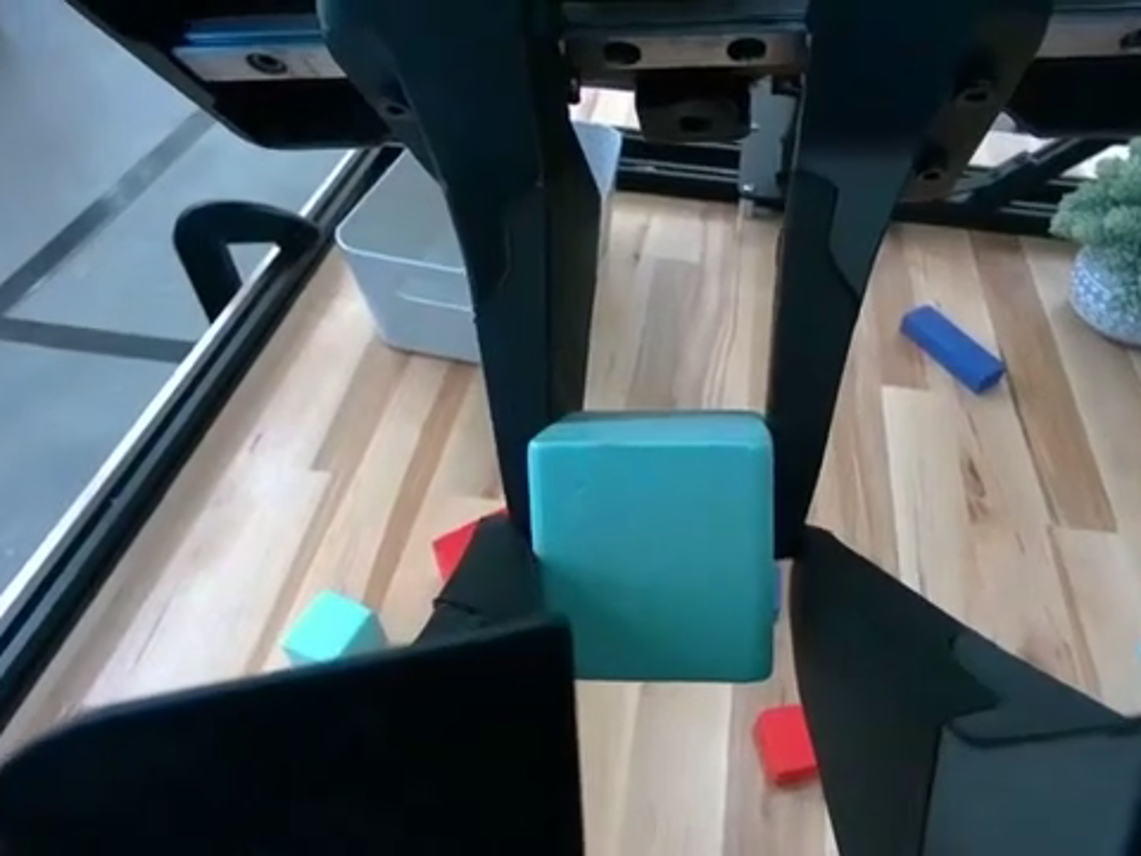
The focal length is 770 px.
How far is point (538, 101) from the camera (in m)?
0.104
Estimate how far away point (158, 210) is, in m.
2.056
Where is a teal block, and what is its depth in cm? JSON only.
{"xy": [652, 479], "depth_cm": 9.3}
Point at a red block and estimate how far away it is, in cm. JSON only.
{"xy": [783, 745], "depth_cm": 33.7}
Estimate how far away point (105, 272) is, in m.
1.874
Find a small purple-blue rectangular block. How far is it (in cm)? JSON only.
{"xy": [968, 360], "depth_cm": 51.6}
